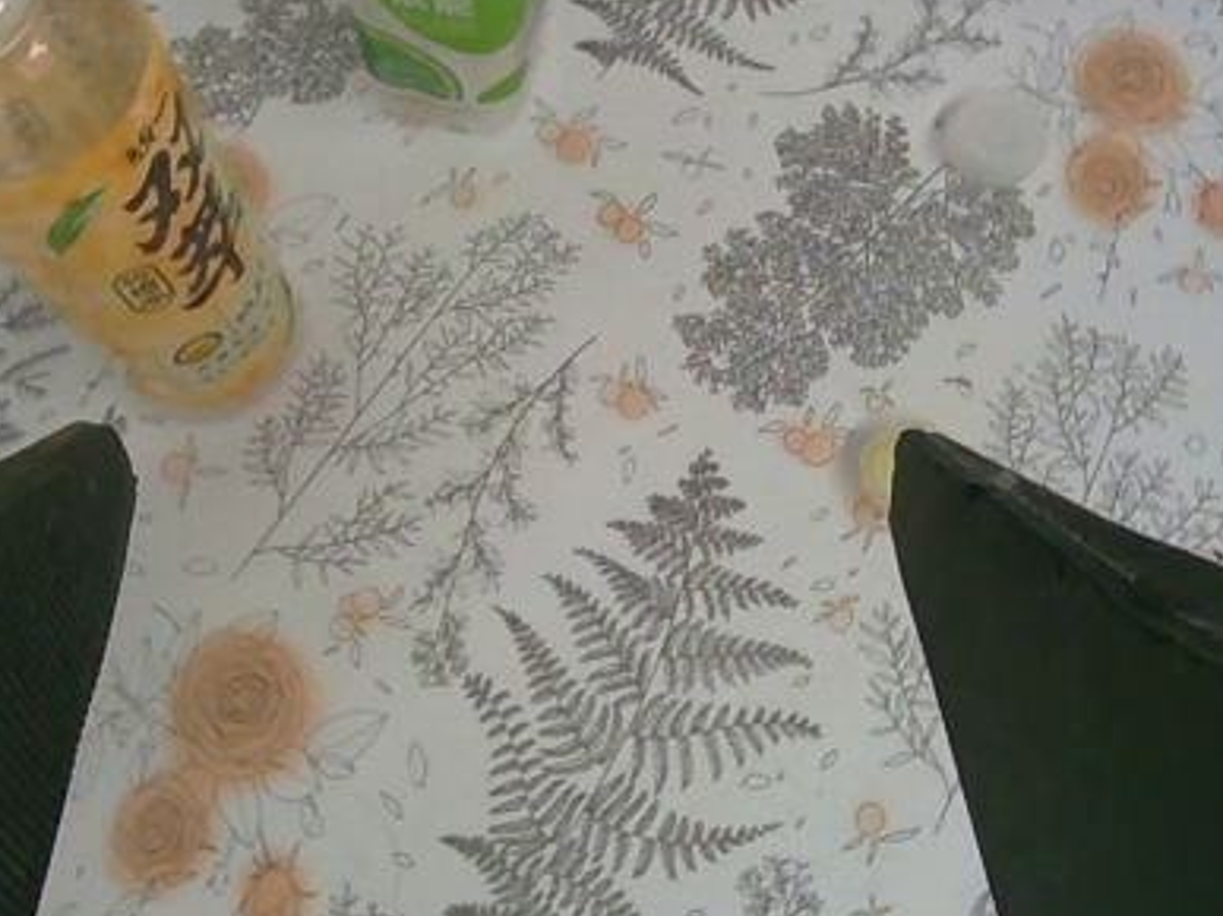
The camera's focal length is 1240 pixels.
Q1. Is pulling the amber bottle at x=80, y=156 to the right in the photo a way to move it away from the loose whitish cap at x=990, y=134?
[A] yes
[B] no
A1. [B]

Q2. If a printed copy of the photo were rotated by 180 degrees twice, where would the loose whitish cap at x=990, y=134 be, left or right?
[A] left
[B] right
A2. [B]

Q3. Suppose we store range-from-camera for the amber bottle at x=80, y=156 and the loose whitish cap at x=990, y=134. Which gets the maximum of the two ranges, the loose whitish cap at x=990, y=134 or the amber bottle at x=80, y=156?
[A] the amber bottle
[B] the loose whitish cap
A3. [B]

